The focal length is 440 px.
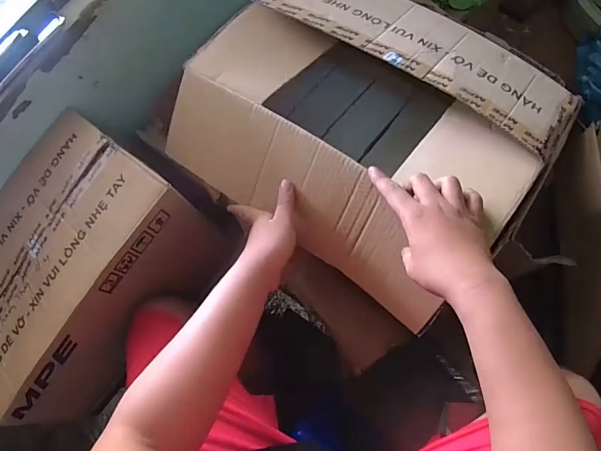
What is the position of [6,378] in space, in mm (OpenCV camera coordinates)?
(-442, 212, 528)

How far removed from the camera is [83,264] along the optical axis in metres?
0.569

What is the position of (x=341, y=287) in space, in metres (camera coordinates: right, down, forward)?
(0.065, 0.096, 0.690)

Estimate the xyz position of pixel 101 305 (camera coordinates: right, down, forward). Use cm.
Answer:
(-28.5, 10.8, 58.2)

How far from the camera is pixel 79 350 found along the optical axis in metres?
0.582

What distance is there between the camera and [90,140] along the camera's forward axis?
628 millimetres

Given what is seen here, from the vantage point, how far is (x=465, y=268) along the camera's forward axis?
0.384 m

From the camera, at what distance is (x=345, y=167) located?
518mm

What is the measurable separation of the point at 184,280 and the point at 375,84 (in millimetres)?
471

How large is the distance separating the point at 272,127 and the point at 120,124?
365 mm

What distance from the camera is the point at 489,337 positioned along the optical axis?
0.353 m

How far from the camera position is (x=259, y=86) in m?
0.584

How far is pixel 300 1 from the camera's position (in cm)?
61.0

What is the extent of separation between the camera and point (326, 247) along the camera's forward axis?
0.578 metres

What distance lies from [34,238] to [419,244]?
1.824ft
